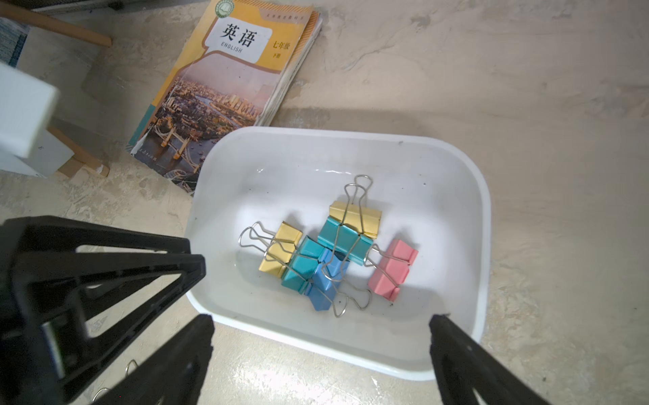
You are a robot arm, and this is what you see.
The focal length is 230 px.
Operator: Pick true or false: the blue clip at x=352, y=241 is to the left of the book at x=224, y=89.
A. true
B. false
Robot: B
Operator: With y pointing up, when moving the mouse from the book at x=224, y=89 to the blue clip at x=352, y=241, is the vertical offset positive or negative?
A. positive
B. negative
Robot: B
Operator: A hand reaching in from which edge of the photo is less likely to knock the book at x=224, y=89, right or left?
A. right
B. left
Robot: A
